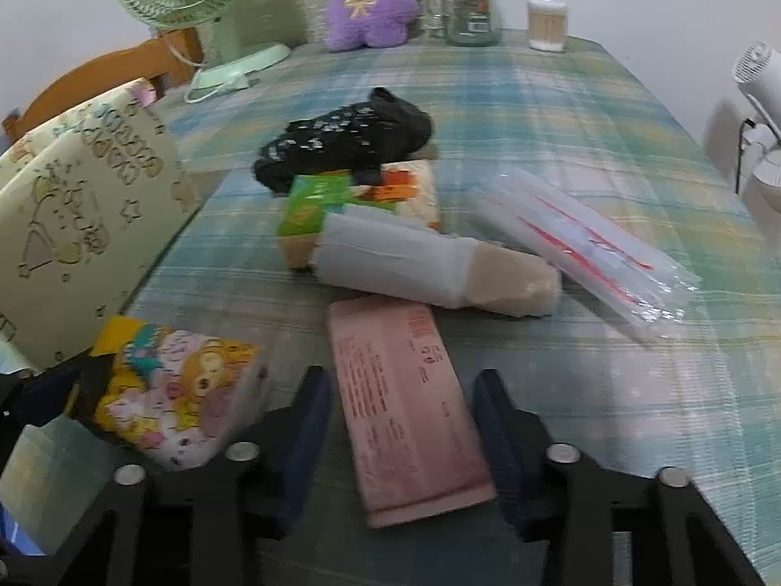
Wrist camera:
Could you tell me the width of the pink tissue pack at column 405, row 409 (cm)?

3.9 centimeters

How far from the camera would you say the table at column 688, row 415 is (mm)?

107 millimeters

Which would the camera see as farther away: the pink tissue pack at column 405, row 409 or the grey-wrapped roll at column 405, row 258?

The grey-wrapped roll

